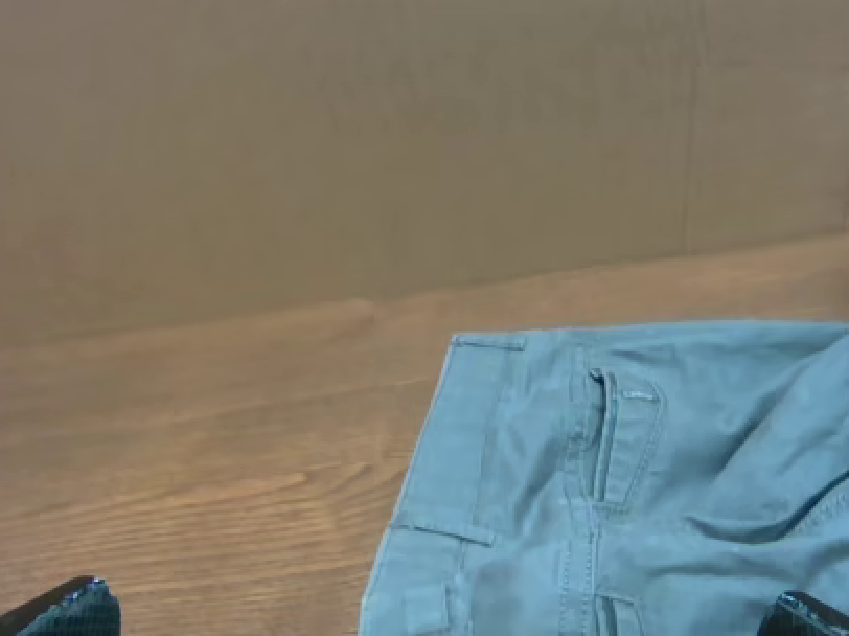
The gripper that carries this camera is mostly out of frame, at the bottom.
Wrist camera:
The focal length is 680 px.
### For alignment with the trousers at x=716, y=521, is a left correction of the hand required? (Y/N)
N

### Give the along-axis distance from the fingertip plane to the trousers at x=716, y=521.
Approx. 6.7 in

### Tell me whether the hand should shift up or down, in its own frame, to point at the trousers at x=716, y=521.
Down

